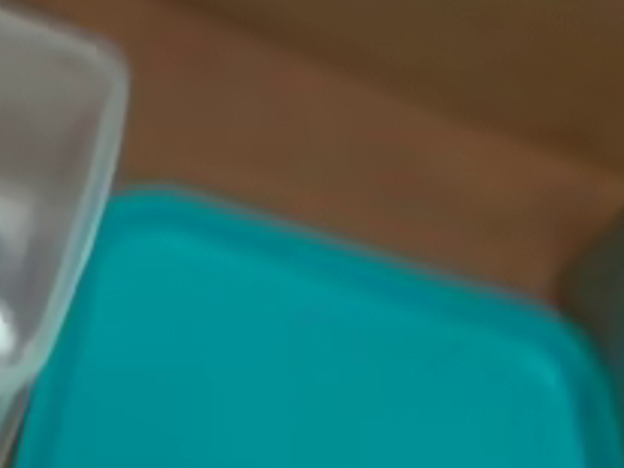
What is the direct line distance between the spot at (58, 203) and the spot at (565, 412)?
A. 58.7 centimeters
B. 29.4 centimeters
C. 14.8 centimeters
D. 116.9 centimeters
B
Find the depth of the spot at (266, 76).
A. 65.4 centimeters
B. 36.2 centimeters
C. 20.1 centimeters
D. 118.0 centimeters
A
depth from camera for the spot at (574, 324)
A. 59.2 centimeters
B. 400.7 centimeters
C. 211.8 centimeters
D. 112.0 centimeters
A
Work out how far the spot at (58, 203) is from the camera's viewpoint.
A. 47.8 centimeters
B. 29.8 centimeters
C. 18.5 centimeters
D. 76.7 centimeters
A
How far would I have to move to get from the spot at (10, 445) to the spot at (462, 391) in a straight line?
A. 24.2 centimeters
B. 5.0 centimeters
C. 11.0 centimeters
A
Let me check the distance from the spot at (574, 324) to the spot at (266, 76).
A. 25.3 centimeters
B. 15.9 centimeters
A
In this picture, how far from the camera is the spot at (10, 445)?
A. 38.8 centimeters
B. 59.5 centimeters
A
